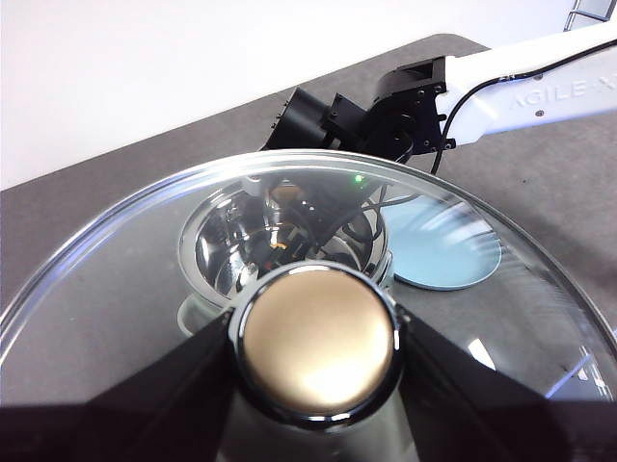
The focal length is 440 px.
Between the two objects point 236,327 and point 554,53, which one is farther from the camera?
point 554,53

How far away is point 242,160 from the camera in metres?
0.209

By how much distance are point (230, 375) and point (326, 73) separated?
1031 mm

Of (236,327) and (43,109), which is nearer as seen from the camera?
(236,327)

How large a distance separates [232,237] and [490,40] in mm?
1424

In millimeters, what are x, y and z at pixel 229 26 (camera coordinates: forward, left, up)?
(853, 166, 399)

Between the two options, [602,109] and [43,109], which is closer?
[602,109]

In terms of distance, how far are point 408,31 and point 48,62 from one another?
0.839 m

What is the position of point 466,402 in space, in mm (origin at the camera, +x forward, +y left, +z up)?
(80, -27, -31)

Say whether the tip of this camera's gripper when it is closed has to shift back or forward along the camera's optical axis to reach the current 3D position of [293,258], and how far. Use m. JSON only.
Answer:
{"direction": "forward", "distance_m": 0.097}

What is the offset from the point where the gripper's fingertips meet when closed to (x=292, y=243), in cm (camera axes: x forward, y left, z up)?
(9.5, 1.2, 2.1)

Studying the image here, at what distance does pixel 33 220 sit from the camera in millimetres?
716

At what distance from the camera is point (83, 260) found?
18.4 cm

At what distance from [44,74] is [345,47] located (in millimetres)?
645

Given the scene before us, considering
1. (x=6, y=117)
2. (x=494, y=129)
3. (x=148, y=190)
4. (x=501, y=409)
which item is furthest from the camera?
(x=6, y=117)

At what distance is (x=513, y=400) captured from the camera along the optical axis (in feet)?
0.259

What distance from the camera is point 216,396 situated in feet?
0.340

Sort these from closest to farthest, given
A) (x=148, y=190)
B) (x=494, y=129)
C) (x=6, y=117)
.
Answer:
(x=148, y=190) → (x=494, y=129) → (x=6, y=117)

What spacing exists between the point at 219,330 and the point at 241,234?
0.384 feet

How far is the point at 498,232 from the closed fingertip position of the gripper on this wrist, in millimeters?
108

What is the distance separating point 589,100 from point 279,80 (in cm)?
74.3

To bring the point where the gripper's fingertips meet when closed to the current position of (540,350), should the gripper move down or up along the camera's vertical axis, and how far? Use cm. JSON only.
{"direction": "down", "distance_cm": 11.4}

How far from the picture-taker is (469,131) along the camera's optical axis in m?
0.408

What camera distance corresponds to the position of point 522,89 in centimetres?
37.5

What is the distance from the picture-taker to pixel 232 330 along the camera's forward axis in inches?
4.37

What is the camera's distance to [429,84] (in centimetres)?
38.1

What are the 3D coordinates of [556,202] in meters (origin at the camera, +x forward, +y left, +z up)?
(0.706, -0.387, 0.047)
